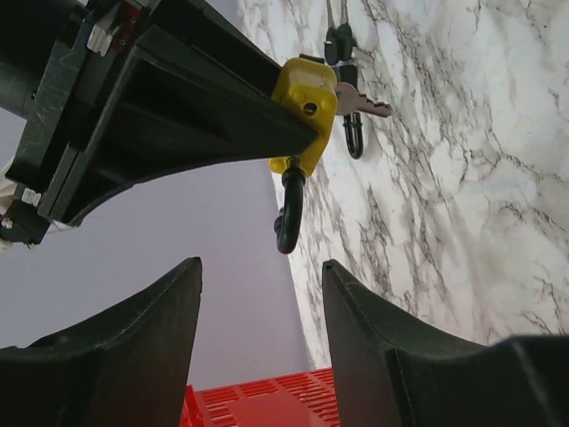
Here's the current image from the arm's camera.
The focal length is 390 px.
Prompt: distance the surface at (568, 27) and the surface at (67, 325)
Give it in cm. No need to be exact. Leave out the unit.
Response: 70

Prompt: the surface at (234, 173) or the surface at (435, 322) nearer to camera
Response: surface at (435, 322)

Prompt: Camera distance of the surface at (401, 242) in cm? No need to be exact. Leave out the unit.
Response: 40

